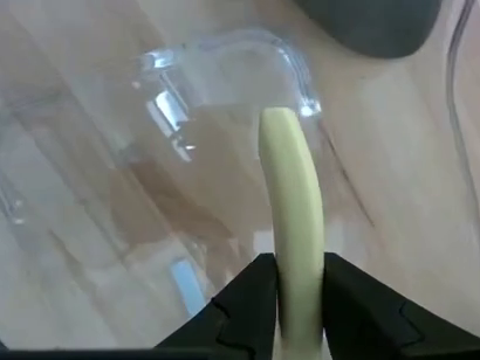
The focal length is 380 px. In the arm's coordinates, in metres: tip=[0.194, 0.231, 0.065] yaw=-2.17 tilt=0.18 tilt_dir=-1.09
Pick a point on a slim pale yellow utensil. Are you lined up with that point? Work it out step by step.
Slim pale yellow utensil: at (290, 210)
Where the gripper would land: (306, 273)
Offset right in the picture ≈ -0.007 m
Offset up in the picture ≈ 0.022 m
Picture right, in the arm's axes = (cos(yaw), sin(yaw)) = (cos(-2.17), sin(-2.17)) = (-0.564, -0.826)
Picture up, in the arm's axes = (-sin(yaw), cos(yaw)) = (0.826, -0.564)
Move = offset right × picture right + offset up × picture up = -0.007 × (-0.564, -0.826) + 0.022 × (0.826, -0.564) = (0.022, -0.007) m
New position = tip + move = (0.194, 0.231) + (0.022, -0.007) = (0.216, 0.224) m
Distance to move = √(0.022² + (-0.007)²) = 0.023 m
Lined up (within 0.02 m)? 0.023 ≥ 0.02, so no
